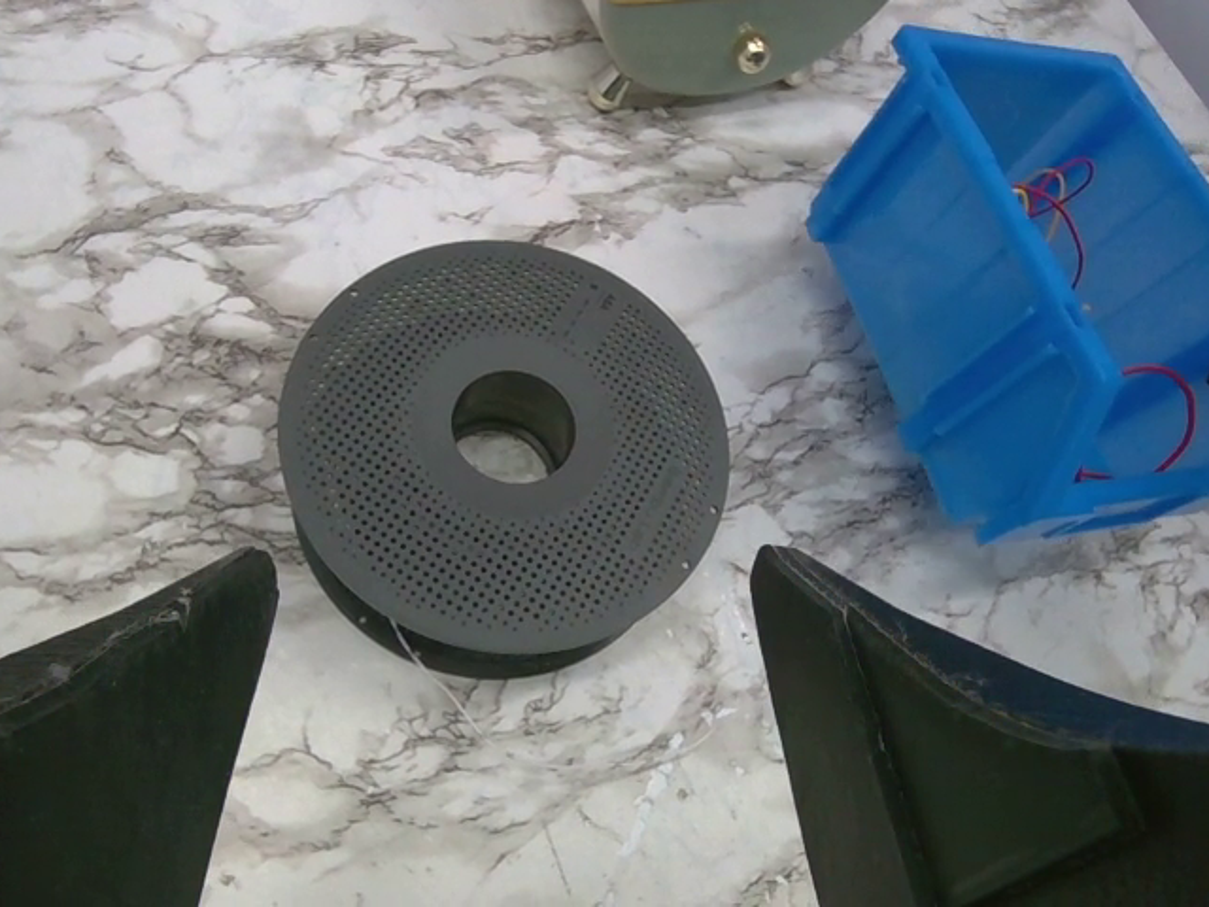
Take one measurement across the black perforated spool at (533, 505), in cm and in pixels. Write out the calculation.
Real span: about 19.5 cm
Edges: (377, 271), (619, 634)
Span in the image = sqrt((619 - 377)^2 + (634 - 271)^2) = 436 px
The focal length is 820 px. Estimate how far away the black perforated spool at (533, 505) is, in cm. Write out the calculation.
Depth = focal length * real span / span in the image = 820 * 19.5 / 436 = 36.7 cm
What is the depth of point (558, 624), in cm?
32.7
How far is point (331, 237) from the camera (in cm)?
45.8
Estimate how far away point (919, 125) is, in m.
0.383
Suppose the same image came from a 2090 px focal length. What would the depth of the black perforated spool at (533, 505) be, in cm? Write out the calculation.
Depth = focal length * real span / span in the image = 2090 * 19.5 / 436 = 93.5 cm
